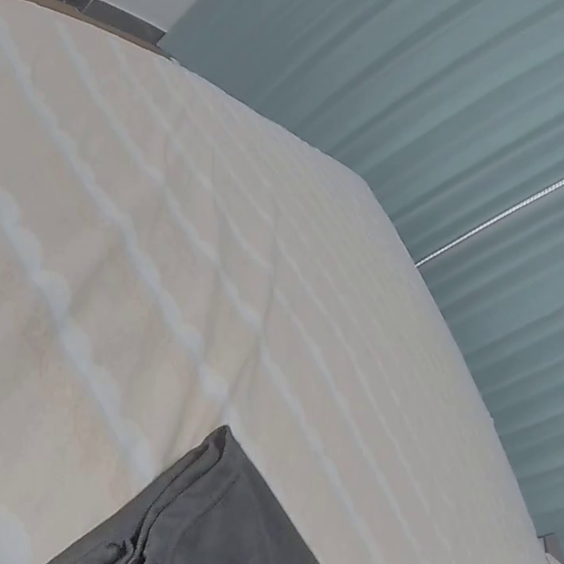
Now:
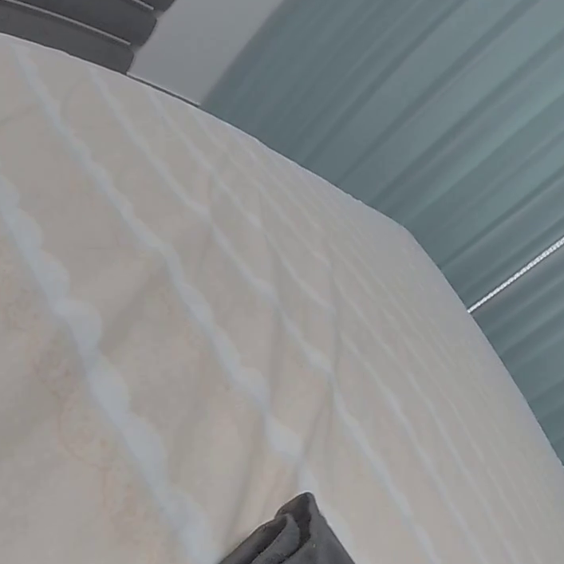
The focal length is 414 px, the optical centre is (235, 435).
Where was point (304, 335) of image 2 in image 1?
[240, 293]
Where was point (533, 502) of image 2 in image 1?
[449, 448]
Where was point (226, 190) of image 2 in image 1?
[181, 150]
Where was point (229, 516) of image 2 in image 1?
[167, 441]
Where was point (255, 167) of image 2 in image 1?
[213, 121]
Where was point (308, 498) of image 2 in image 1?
[225, 429]
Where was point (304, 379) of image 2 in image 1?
[235, 333]
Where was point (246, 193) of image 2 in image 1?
[201, 151]
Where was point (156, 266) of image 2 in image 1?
[114, 233]
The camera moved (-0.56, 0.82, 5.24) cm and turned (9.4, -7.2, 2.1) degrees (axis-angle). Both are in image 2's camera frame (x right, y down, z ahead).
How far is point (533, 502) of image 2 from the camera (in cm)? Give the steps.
Match in image 1: (449, 448)
Lens distortion: too large to triangulate
Depth ≈ 51.5 cm
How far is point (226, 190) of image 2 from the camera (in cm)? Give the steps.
Match in image 1: (181, 150)
Lens distortion: too large to triangulate
Depth ≈ 33.5 cm
